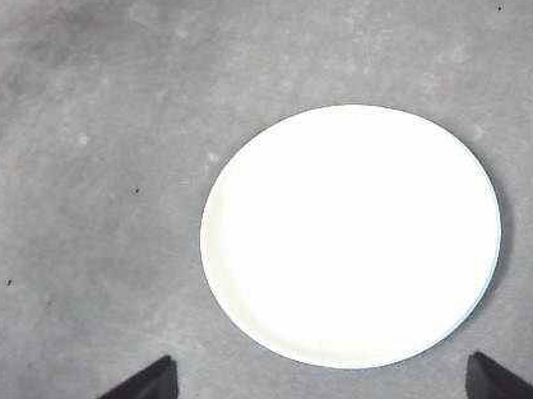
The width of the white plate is 9 in.
